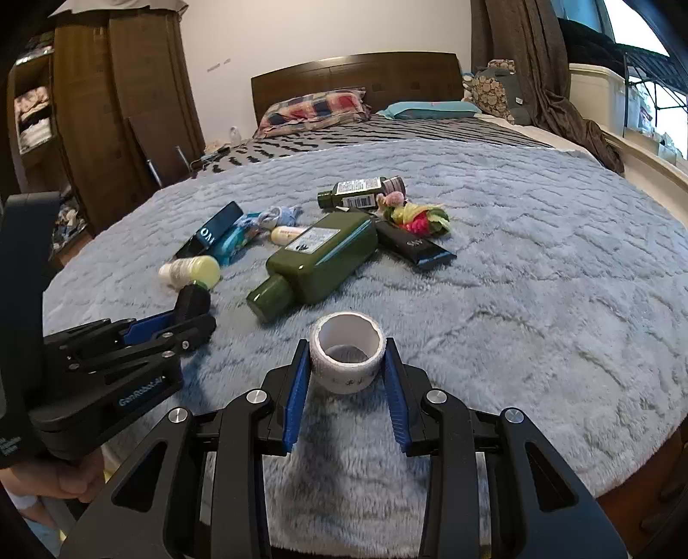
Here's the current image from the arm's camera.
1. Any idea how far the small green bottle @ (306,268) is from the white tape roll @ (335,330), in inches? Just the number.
2.0
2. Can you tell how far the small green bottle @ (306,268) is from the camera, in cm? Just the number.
16.2
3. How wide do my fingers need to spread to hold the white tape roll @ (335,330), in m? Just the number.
0.031
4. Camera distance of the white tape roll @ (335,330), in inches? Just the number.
5.1
